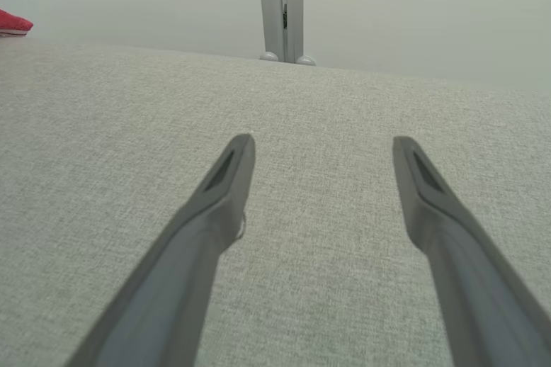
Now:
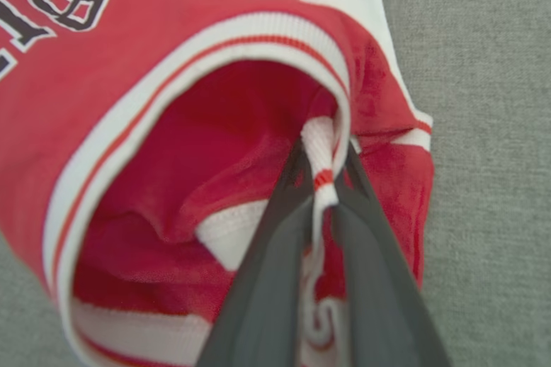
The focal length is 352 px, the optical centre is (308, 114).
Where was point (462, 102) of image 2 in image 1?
[351, 212]
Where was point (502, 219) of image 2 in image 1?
[360, 284]
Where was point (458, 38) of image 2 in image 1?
[356, 174]
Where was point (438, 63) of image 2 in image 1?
[342, 187]
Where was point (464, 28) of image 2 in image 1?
[361, 168]
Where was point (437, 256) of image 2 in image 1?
[318, 301]
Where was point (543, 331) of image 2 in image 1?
[372, 349]
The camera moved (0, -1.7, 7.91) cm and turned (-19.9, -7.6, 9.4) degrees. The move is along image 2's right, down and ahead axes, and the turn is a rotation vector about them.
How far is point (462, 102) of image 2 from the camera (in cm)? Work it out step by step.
In image 1: (351, 212)
Lens distortion: small
Corrected for the turn = (351, 212) rotated by (19.9, 7.6, -9.4) degrees = (403, 76)
Shift in x = 403 − 462 = -59 px
Pixels from centre = 403 − 308 = 95 px
Depth = (focal length × move right − pixels from centre × move ahead) / shift = (352 × 0 − 95 × 7.91) / (-59) = (0 − 751.45) / (-59) = -751.45 / (-59) = 12.7 cm
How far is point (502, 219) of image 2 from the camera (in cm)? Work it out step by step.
In image 1: (360, 284)
Lens distortion: small
Corrected for the turn = (360, 284) rotated by (19.9, 7.6, -9.4) degrees = (418, 140)
Shift in x = 418 − 502 = -84 px
Pixels from centre = 418 − 308 = 110 px
Depth = (focal length × move right − pixels from centre × move ahead) / shift = (352 × 0 − 110 × 7.91) / (-84) = (0 − 870.1) / (-84) = -870.1 / (-84) = 10.4 cm
